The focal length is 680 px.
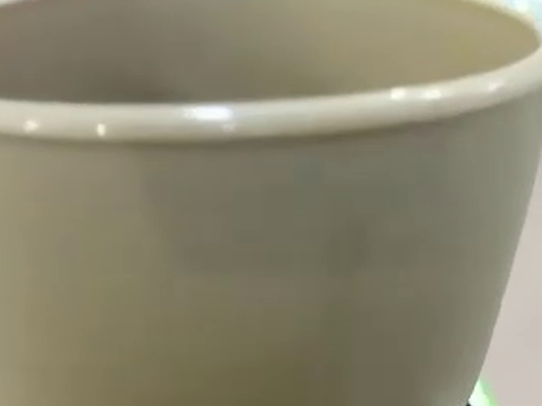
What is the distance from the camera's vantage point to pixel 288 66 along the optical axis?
0.374 ft

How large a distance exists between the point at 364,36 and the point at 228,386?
0.066 metres

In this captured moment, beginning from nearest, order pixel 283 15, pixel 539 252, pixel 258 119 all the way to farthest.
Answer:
pixel 258 119
pixel 283 15
pixel 539 252

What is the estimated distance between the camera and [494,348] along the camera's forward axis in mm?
262

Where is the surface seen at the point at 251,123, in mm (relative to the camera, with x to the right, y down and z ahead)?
(-1, -6, 49)

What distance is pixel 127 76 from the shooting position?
4.36 inches

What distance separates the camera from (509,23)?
8.3 cm

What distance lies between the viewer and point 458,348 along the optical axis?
0.232 feet

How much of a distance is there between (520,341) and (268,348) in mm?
234

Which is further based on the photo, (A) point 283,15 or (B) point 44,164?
(A) point 283,15

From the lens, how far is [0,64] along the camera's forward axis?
0.094 meters

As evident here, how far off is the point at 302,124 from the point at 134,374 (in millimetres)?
28

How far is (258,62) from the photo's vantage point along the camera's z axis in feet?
0.377

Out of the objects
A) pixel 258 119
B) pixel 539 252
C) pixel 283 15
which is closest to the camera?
pixel 258 119

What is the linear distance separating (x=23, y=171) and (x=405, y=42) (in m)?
0.069

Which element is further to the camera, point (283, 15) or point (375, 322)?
point (283, 15)

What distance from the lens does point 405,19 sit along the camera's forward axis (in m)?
0.101

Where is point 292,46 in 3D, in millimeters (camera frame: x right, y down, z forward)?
(4, -26, 113)

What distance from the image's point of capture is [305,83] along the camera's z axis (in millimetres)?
114

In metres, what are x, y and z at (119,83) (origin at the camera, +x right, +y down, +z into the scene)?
(-0.025, -0.020, 0.111)

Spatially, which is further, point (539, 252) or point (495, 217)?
point (539, 252)
